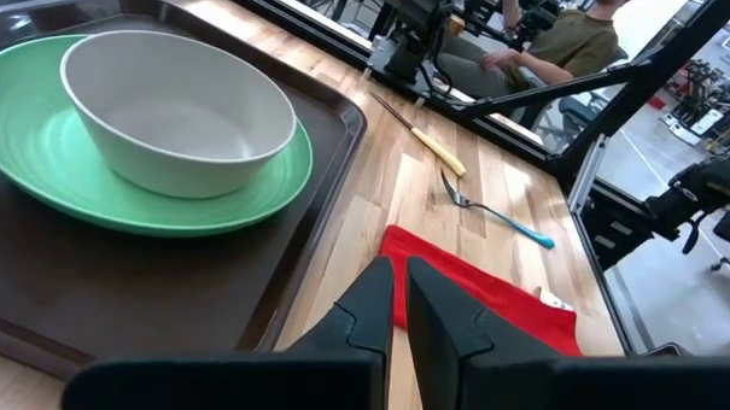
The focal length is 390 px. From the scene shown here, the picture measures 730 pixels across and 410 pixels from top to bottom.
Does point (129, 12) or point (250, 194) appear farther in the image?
point (129, 12)

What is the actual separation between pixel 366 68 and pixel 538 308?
505mm

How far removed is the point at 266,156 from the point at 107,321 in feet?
0.480

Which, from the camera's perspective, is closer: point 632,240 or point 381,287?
point 381,287

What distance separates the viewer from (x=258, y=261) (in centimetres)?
31.2

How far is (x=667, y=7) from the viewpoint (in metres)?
3.112

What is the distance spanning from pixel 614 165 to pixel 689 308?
118.1cm

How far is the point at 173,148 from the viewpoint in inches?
13.81

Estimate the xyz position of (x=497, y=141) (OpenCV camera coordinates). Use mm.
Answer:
(254, -121, 748)

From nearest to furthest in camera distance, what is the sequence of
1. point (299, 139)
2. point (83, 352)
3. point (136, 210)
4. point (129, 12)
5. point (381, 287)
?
point (381, 287) → point (83, 352) → point (136, 210) → point (299, 139) → point (129, 12)

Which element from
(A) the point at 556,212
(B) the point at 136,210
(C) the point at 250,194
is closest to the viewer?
(B) the point at 136,210

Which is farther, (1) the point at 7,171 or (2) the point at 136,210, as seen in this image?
(2) the point at 136,210

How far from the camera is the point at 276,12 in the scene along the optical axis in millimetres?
698

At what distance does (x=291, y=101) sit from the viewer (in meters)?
0.519

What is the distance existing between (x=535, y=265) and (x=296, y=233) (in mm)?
318

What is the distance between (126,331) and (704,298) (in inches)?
147.18

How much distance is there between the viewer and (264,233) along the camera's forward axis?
0.336 m

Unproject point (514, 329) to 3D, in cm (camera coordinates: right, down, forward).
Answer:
(2.6, 2.1, 6.7)

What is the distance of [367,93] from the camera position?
0.660 metres

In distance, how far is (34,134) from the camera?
29.3 centimetres

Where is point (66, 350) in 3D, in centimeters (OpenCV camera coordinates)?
(-16.4, 8.0, 21.2)

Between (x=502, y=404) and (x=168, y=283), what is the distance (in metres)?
0.264

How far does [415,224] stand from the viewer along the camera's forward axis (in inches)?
17.61
